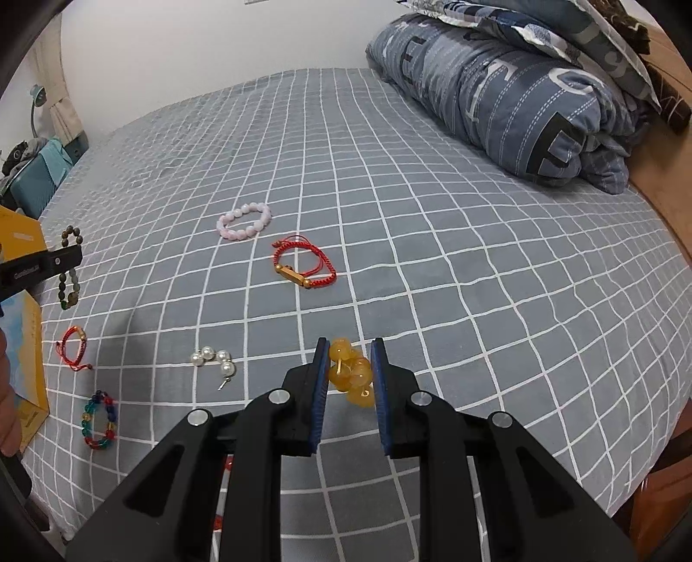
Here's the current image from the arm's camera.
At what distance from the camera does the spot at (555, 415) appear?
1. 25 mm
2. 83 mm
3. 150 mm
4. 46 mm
3.
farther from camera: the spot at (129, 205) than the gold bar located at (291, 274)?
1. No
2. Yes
2.
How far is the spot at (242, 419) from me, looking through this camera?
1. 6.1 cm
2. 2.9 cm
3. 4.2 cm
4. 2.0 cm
1.
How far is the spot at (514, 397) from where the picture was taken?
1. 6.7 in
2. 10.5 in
1.
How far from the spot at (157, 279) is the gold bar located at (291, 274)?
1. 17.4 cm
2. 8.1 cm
1.
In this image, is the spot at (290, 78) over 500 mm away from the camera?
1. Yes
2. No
1.
